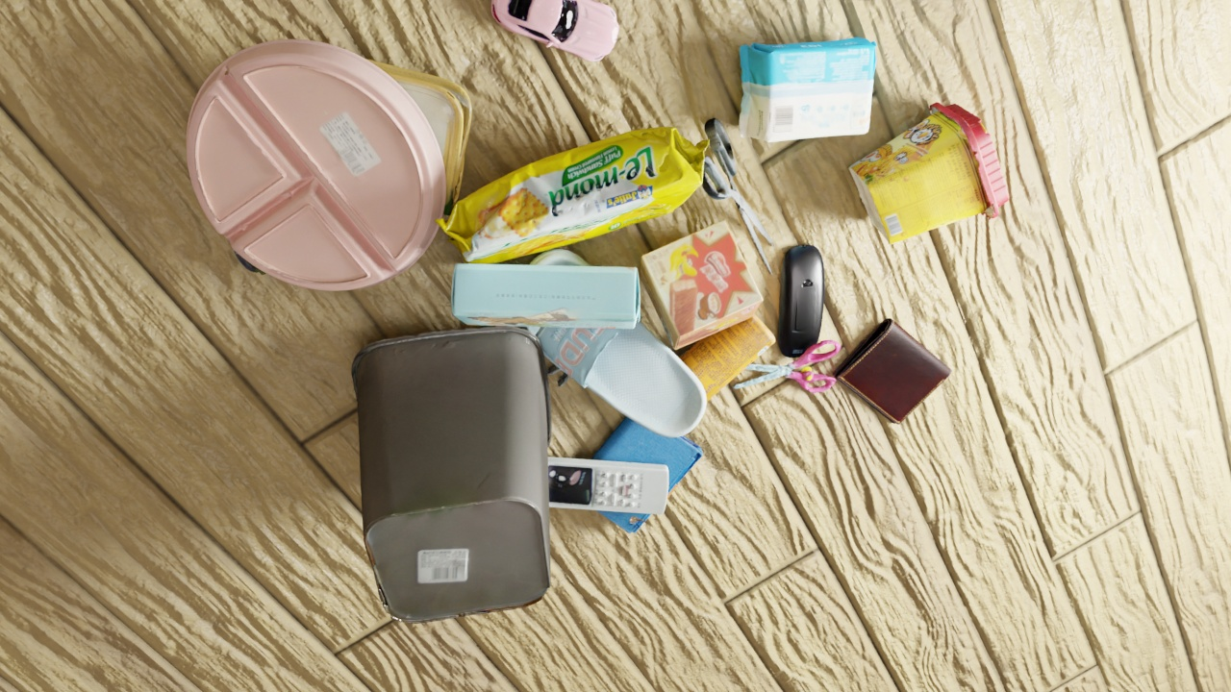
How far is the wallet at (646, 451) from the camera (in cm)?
102.6
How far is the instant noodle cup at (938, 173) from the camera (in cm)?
92.3
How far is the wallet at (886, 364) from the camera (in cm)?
106.2
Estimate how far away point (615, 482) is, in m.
0.990
